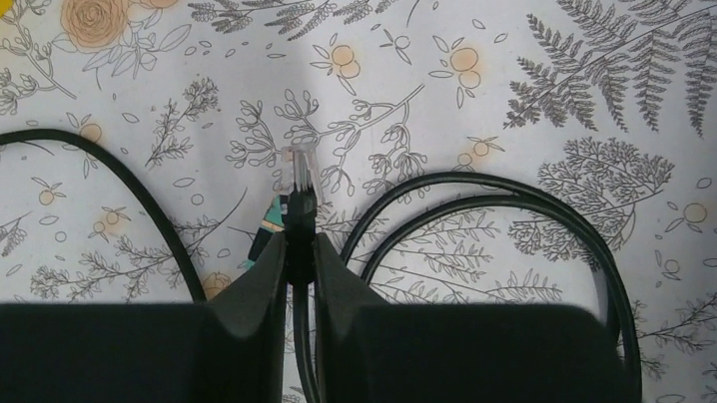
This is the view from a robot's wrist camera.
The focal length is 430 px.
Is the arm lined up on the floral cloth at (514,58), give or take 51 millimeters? no
